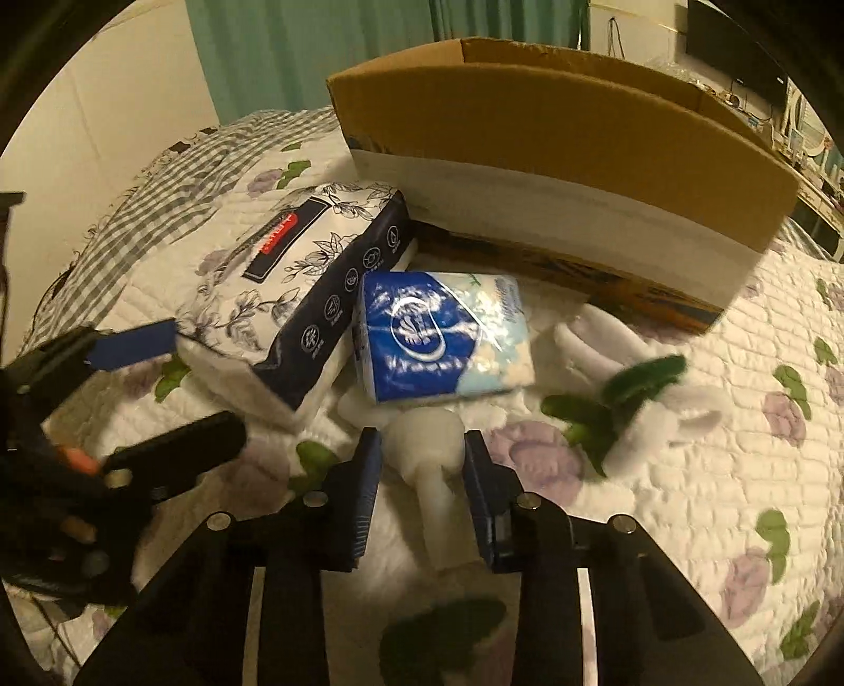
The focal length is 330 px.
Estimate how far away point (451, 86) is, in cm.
9.2
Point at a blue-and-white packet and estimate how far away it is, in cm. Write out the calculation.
Position in the image: (429, 334)
Opposite edges: (438, 272), (446, 396)
Apparent size = sqrt((446 - 438)^2 + (396 - 272)^2) = 124 px
Real size ≈ 5.1 cm
Distance = focal length * real size / apparent size = 330 * 5.1 / 124 = 13.6 cm
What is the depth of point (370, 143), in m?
0.130
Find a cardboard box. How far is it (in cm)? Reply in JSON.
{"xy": [599, 172], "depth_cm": 9.7}
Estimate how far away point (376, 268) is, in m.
0.141
